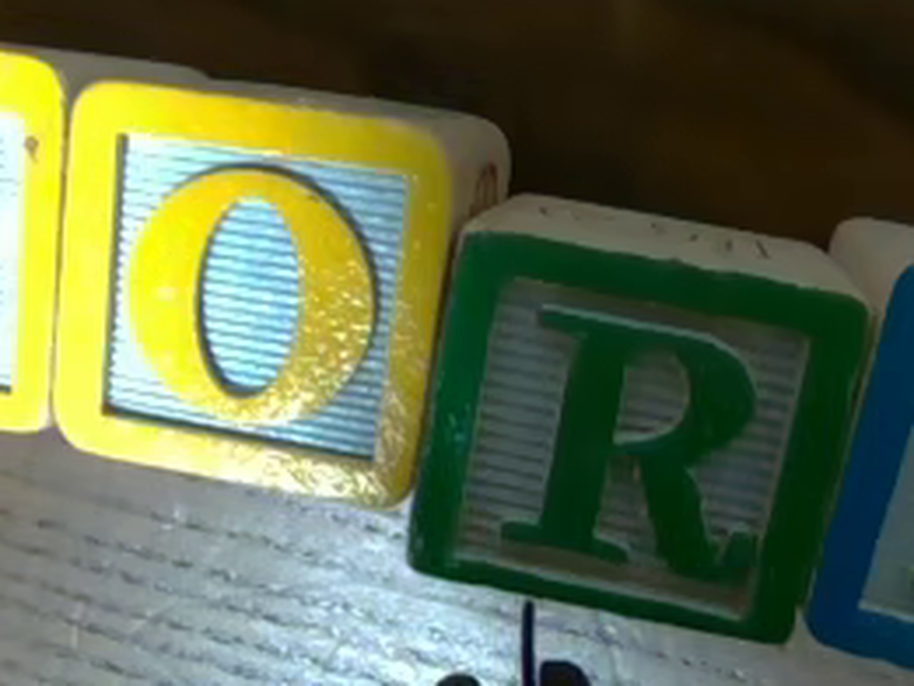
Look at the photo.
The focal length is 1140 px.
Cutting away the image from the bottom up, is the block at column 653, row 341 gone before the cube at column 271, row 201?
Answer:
yes
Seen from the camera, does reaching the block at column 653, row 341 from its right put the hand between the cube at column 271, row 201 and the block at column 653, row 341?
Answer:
no
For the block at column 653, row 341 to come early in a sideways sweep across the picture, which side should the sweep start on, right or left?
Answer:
right
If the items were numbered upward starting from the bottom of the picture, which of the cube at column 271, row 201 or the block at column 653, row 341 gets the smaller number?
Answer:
the block
